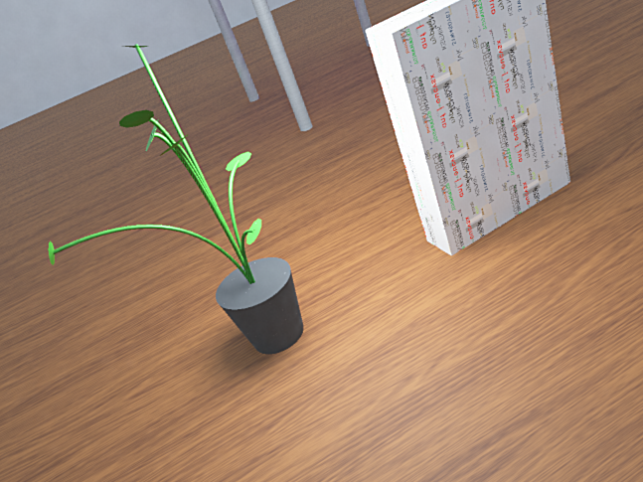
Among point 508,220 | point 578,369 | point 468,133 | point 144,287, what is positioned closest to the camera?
point 578,369

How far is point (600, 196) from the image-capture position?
74.2 centimetres

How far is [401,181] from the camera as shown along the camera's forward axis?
3.107 feet

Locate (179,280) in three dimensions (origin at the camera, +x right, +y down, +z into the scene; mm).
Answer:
(-220, 61, 920)

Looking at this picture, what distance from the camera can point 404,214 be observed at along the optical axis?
0.862 m

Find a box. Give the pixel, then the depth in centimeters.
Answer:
(475, 102), 67.4 centimeters

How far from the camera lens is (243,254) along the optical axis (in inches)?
25.86

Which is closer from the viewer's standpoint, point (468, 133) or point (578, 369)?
point (578, 369)

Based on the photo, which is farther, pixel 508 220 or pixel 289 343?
pixel 508 220

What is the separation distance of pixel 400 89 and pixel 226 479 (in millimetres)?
436

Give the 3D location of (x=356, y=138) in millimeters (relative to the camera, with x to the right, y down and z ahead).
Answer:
(68, -200, 1153)

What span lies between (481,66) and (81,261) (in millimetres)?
797

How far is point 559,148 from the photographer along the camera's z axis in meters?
0.757

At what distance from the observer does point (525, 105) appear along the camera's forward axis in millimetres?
707

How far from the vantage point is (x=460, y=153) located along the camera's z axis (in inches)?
27.18

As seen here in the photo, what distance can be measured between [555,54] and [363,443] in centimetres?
94.3

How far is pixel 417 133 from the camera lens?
2.154ft

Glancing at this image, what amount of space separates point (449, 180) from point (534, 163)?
0.131 metres
